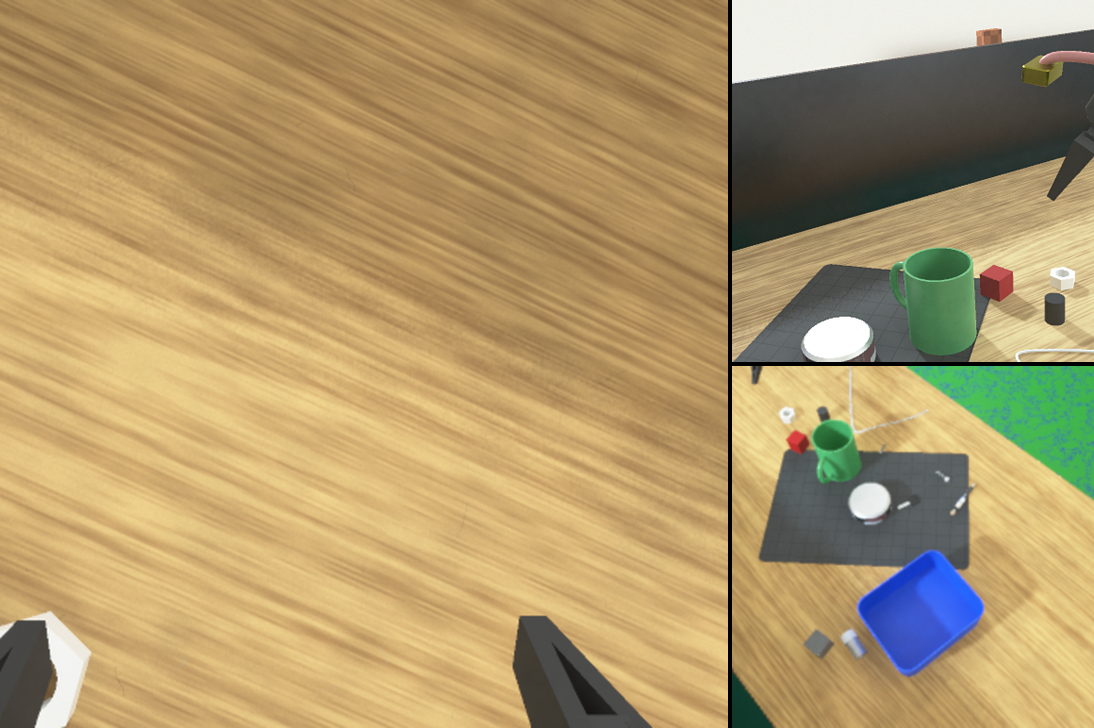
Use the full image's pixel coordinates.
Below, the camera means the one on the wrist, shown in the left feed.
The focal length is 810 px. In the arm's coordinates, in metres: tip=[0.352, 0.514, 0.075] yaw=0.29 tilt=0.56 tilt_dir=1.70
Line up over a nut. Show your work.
Nut: pixel (66, 661)
Spot straight below the gripper: (248, 576)
Error right in the picture ≈ -0.055 m
Error up in the picture ≈ -0.022 m
Picture right, in the arm's axes = (cos(yaw), sin(yaw)) = (cos(0.29), sin(0.29)) = (0.958, 0.286)
Picture up, in the arm's axes = (-sin(yaw), cos(yaw)) = (-0.286, 0.958)
Move = error right × picture right + error up × picture up = -0.055 × (0.958, 0.286) + (-0.022) × (-0.286, 0.958) = (-0.046, -0.037) m
Target = tip + move = (0.352, 0.514) + (-0.046, -0.037) = (0.306, 0.477) m
Distance to move = √((-0.046)² + (-0.037)²) = 0.059 m
Lined up already (within 0.02 m)? 0.059 ≥ 0.02, so no
